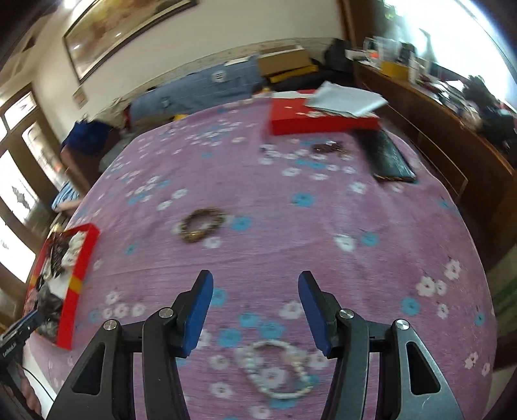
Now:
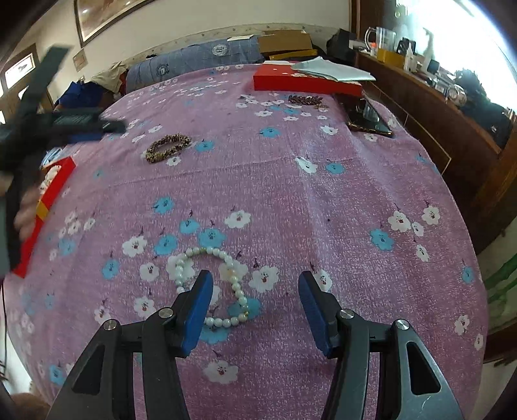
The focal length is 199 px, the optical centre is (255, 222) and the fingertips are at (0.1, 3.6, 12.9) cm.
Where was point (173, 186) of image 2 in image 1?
[221, 275]
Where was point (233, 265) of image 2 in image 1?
[295, 352]
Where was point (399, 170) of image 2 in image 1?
[425, 225]
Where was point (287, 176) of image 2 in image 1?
[330, 260]
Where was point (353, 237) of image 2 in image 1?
[387, 311]
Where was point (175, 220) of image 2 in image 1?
[234, 314]
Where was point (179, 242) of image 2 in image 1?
[242, 335]
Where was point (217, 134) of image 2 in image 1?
[251, 205]
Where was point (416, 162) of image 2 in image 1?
[439, 211]
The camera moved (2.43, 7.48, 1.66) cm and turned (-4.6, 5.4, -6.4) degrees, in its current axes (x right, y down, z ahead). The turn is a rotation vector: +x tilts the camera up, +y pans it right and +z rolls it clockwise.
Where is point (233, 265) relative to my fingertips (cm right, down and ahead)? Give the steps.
In image 1: (295, 352)
Lens distortion: too large to triangulate
Depth ≈ 14.3 cm
Right of the camera = (x − centre x) × depth / focal length = (233 − 255) × 14.3 / 199 = -1.6 cm
Down from the camera = (y − centre y) × depth / focal length = (265 − 222) × 14.3 / 199 = 3.1 cm
Offset = (right, down, depth) − fingertips = (-1.6, 3.1, 14.3) − (0.1, 3.6, 12.9) = (-1.7, -0.5, 1.4) cm
Between the fingers? maybe
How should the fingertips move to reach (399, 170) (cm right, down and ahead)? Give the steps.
In image 1: (425, 225)
Lens distortion: too large to triangulate
Depth ≈ 18.9 cm
Right of the camera ≈ 17.6 cm
Down from the camera ≈ -6.4 cm
Offset = (right, down, depth) − fingertips = (17.6, -6.4, 18.9) − (0.1, 3.6, 12.9) = (17.5, -10.0, 6.0) cm
Between the fingers? no
